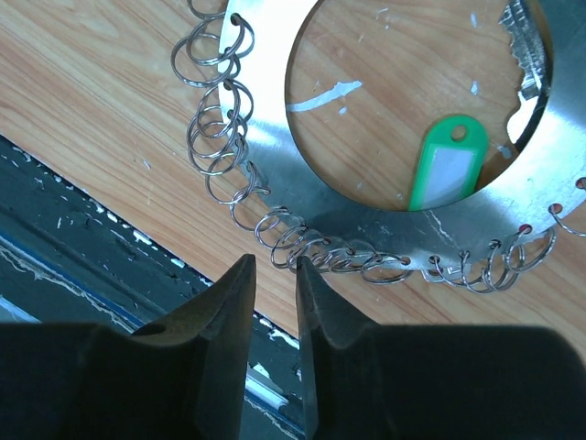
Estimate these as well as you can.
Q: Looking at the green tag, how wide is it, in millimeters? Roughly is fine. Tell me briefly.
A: Roughly 22 mm.
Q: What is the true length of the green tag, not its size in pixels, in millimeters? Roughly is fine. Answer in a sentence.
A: That's around 35 mm.
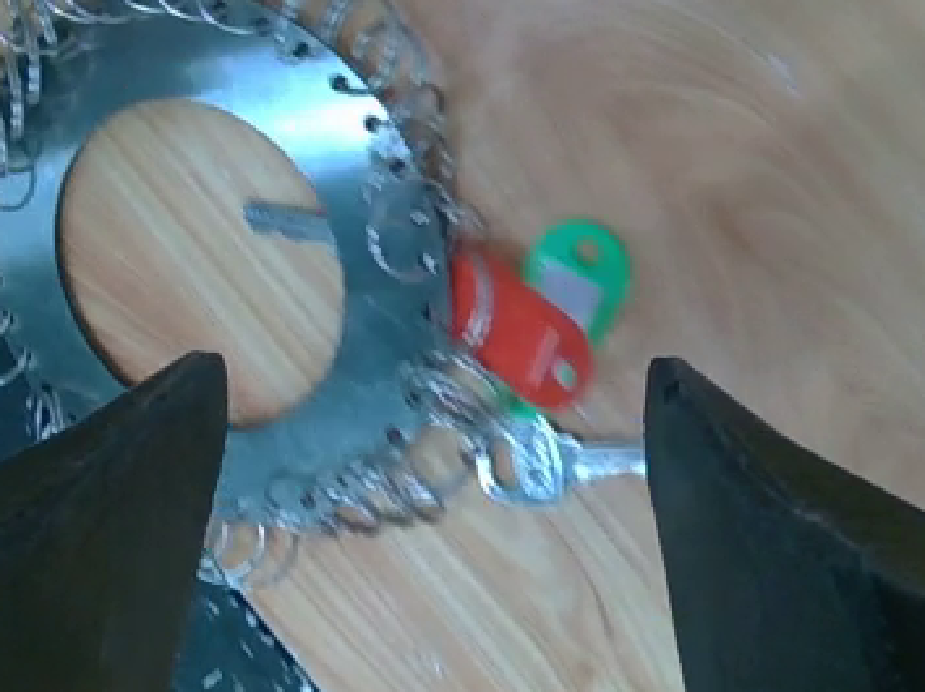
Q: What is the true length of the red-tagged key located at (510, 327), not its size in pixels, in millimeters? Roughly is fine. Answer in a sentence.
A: That's around 39 mm.
